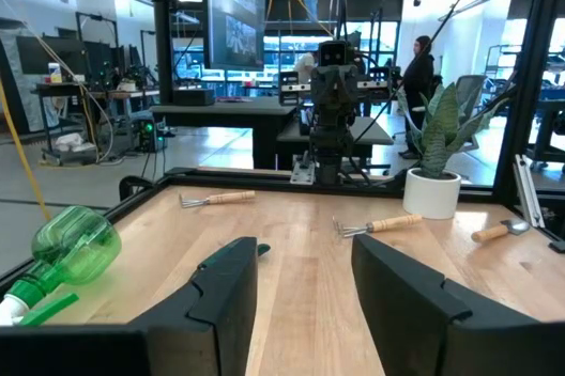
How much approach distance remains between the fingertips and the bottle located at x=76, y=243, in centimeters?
That'd be 25.5 centimeters.
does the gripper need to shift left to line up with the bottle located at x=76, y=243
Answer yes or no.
yes
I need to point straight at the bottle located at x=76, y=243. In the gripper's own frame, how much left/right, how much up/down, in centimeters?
The gripper should go 23.5 centimeters left and 14.1 centimeters down.
